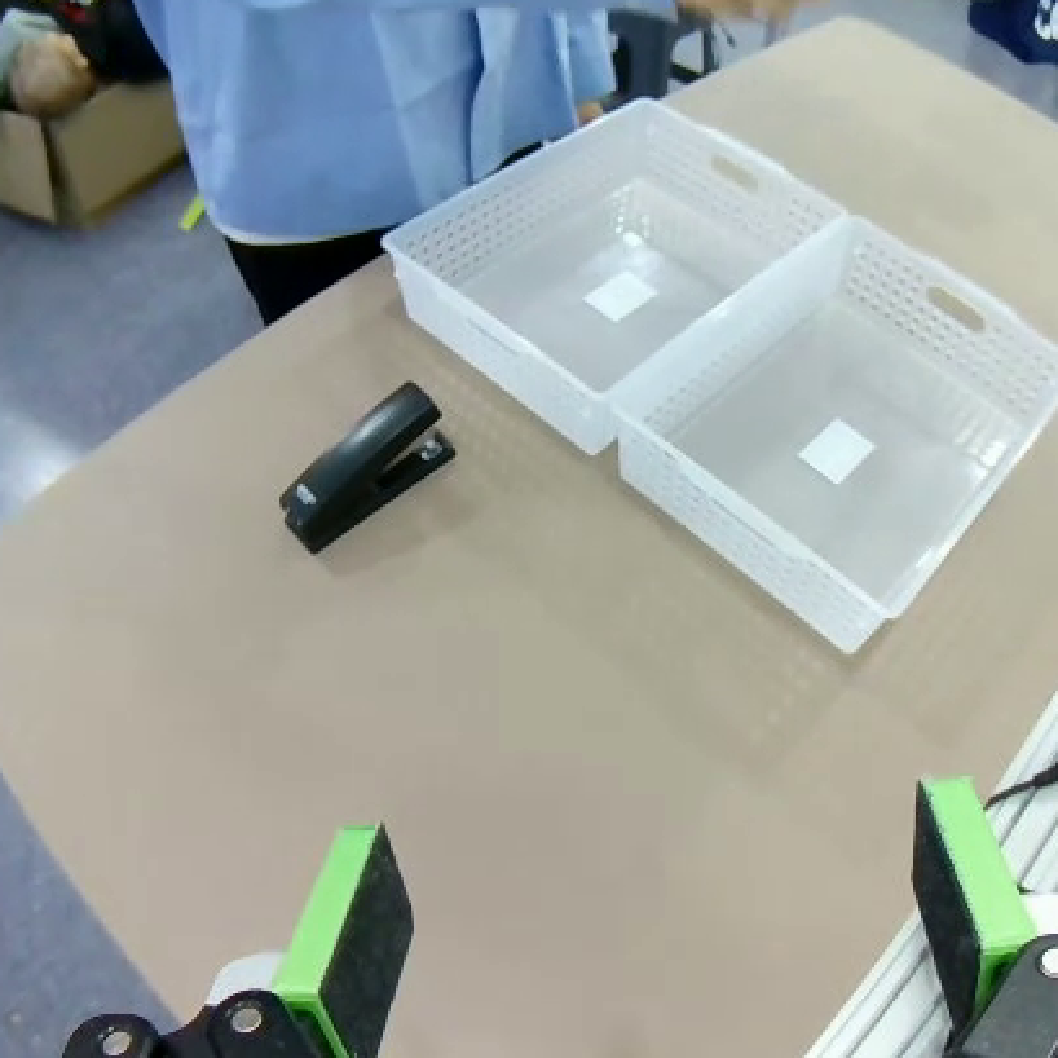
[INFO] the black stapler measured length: 12 cm
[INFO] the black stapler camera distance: 57 cm
